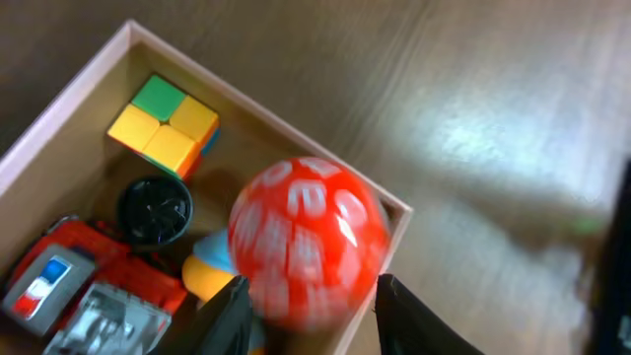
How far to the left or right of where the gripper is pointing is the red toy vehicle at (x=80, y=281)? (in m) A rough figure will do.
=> 0.12 meters left to line up with the red toy vehicle at (x=80, y=281).
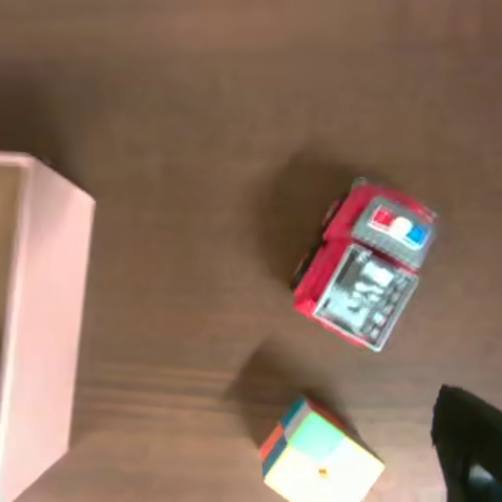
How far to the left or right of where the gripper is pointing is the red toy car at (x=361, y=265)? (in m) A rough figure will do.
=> 0.09 meters right to line up with the red toy car at (x=361, y=265).
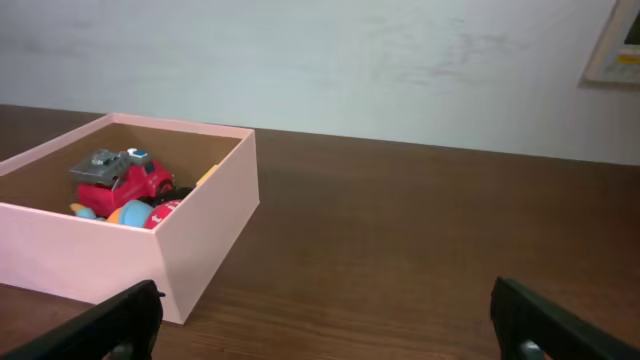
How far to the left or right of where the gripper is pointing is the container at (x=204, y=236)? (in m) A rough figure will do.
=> 0.10 meters left to line up with the container at (x=204, y=236).
